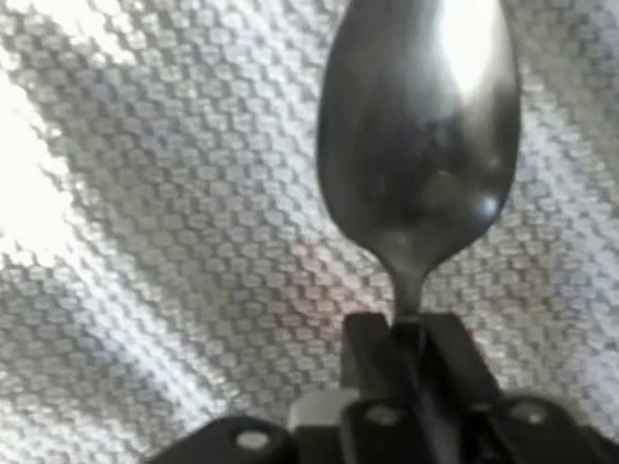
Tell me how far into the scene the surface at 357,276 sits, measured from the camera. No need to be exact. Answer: 0.21 m
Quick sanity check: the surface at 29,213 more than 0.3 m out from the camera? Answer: no
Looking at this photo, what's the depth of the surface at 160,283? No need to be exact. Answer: 0.20 m
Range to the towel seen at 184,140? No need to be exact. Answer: 0.20 m
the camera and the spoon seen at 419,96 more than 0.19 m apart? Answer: no
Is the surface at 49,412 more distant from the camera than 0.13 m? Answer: yes
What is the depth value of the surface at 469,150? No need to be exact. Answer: 0.16 m
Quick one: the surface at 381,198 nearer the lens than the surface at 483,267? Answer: yes
